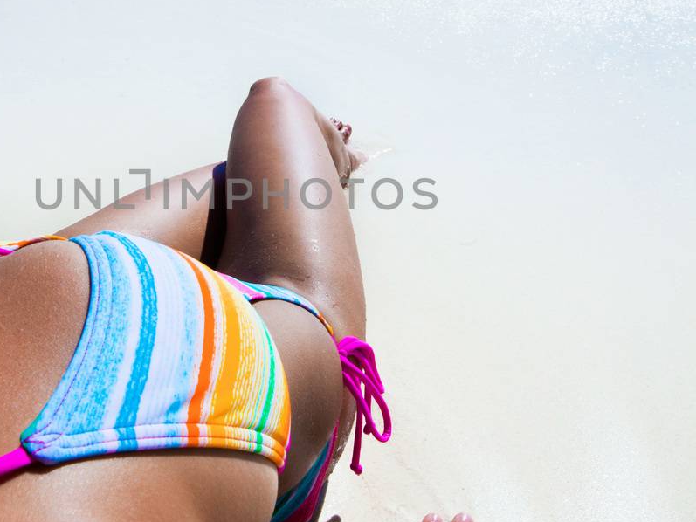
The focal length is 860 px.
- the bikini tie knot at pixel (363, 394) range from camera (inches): 27
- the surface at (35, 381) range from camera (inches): 18
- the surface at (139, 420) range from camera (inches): 18
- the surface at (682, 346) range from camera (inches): 34
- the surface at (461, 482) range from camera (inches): 30
